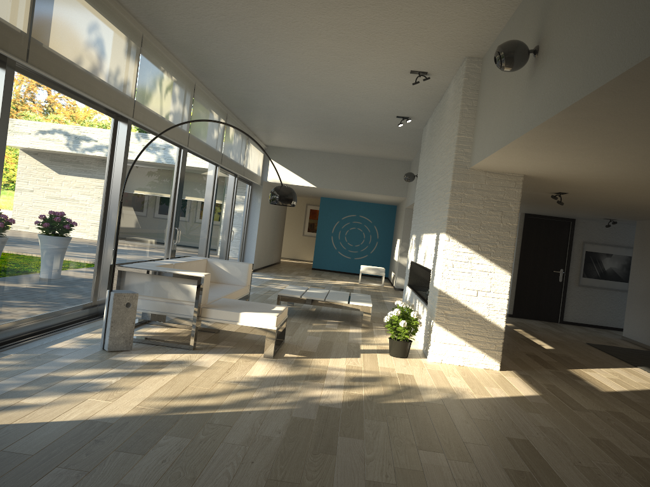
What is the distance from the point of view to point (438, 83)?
661cm

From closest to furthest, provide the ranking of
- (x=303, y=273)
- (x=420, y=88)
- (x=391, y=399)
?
(x=391, y=399) < (x=420, y=88) < (x=303, y=273)

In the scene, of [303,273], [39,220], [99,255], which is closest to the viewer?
[39,220]

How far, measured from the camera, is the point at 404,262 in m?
13.3

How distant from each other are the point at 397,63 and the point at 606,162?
2.54m

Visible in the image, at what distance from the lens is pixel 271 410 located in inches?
139

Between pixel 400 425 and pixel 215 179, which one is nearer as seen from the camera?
pixel 400 425

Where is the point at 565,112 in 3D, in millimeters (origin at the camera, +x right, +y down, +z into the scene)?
(1302, -671, 3050)

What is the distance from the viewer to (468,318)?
5571mm

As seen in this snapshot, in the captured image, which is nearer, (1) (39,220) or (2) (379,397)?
(2) (379,397)

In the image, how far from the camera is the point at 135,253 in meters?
6.55

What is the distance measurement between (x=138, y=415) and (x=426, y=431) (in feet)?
5.67

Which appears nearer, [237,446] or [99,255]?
[237,446]

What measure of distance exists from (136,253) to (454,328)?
12.1ft

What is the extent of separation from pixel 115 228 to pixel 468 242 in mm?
3610

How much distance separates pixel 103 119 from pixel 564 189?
4965 millimetres

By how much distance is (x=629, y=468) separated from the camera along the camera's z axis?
3.26 meters

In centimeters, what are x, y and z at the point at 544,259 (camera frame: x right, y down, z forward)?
(408, 44, 1045)

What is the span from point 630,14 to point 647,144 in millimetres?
1520

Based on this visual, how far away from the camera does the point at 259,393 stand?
3.86 metres

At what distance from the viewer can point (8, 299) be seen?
438 cm

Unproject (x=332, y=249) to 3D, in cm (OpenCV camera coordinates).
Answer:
(22, 40, 1682)

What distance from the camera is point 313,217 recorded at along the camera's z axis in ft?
67.9
